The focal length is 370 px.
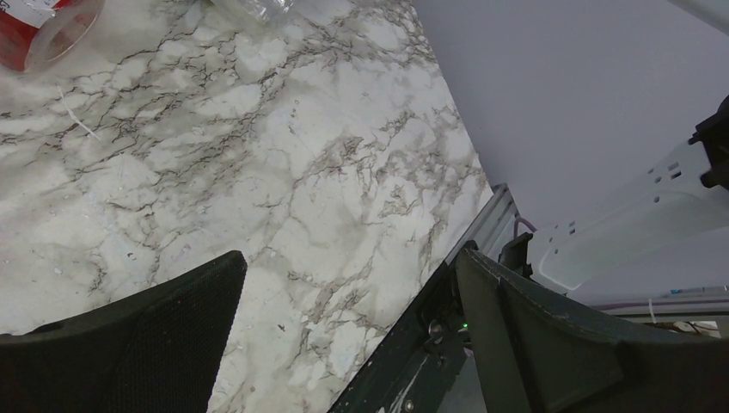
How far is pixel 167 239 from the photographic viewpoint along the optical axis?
0.276m

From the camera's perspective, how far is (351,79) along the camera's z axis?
1.571ft

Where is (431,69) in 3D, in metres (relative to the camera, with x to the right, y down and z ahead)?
(0.110, -0.248, 0.649)

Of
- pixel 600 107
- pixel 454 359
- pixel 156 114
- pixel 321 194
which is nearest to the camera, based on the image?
pixel 156 114

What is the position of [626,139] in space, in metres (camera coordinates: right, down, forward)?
(0.427, -0.118, 0.610)

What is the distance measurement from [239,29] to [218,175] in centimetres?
15.7

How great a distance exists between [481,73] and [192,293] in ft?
2.246

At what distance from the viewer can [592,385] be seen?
65 millimetres

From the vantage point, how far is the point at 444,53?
0.691 metres

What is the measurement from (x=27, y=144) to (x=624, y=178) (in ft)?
2.530

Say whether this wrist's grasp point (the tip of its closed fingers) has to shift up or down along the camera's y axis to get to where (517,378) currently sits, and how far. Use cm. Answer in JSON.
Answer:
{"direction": "down", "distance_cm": 2.5}

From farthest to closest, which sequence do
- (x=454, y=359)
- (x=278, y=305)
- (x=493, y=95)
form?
1. (x=493, y=95)
2. (x=454, y=359)
3. (x=278, y=305)

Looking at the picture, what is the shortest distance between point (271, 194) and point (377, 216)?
0.491 feet

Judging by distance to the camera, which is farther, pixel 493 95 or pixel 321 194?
pixel 493 95

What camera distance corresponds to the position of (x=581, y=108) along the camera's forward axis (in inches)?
24.53

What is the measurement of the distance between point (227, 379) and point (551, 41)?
0.654m

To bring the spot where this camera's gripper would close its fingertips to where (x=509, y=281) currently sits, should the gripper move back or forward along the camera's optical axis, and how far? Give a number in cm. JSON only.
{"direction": "back", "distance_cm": 4.3}

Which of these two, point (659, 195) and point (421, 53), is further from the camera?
point (421, 53)

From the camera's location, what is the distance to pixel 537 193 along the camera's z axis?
73.1cm

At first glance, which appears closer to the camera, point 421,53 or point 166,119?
point 166,119

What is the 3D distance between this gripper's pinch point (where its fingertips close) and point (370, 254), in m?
0.285

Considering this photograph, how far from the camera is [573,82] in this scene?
611mm

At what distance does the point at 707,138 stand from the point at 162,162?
425 mm

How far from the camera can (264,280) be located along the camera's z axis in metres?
0.326

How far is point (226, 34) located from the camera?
1.158 ft

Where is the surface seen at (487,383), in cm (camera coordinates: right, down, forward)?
(3.8, 5.5, 11.8)

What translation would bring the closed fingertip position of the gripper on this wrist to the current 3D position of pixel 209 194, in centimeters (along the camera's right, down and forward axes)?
(-12.4, -3.3, 15.8)
